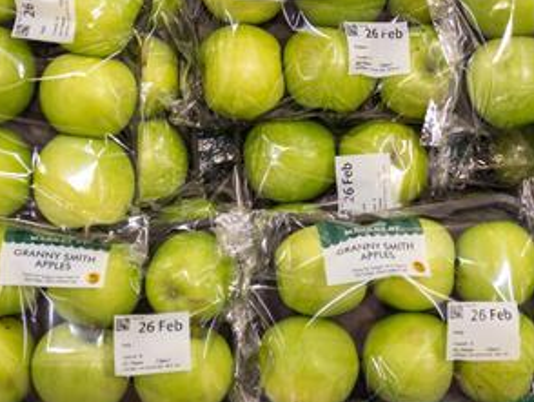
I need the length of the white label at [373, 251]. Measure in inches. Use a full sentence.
End to end, the white label at [373, 251] spans about 2.9 inches.
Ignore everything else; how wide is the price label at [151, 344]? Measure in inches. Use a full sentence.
The breadth of the price label at [151, 344] is about 2.1 inches.
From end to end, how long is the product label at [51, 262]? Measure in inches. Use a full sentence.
In real life, the product label at [51, 262] is about 3.0 inches long.
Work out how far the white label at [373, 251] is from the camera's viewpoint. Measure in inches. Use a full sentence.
The white label at [373, 251] has a depth from the camera of 35.7 inches.
